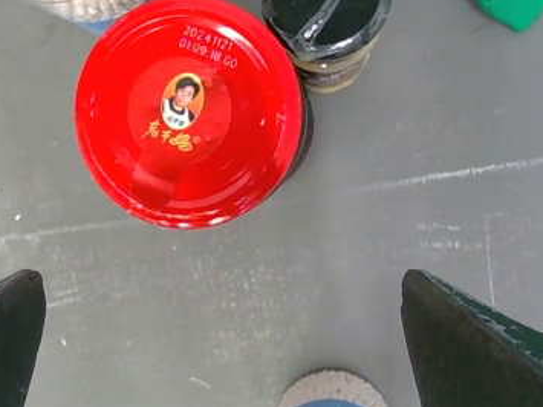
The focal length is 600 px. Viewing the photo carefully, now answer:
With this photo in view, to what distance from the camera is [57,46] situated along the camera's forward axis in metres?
0.30

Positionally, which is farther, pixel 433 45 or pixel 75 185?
pixel 75 185

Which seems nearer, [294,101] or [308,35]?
[294,101]

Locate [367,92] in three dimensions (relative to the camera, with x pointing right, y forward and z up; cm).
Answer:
(4.6, 29.2, 5.4)

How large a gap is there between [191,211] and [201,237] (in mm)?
140

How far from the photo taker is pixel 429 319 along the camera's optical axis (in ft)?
0.43

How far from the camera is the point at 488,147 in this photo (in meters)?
0.29

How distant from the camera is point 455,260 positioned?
29.6 cm

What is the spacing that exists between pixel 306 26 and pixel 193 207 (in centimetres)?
6.8

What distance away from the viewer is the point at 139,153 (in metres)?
0.17

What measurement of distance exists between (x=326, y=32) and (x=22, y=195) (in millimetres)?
204

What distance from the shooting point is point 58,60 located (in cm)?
30.6

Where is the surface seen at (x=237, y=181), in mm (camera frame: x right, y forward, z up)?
(-10, 167, 6)

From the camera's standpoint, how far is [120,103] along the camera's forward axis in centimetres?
16.8

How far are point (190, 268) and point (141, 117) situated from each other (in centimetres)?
15.4

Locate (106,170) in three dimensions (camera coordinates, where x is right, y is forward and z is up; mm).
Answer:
(-48, 170, 10)

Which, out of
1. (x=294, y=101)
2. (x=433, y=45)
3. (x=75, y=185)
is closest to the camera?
(x=294, y=101)

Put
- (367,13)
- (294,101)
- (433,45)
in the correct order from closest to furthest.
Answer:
(294,101) < (367,13) < (433,45)

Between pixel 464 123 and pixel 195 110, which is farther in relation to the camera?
pixel 464 123

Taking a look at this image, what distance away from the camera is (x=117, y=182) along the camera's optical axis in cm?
17.0

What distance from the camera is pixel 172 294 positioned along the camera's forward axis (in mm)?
312

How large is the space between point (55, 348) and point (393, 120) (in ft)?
0.71

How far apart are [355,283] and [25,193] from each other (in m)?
0.18
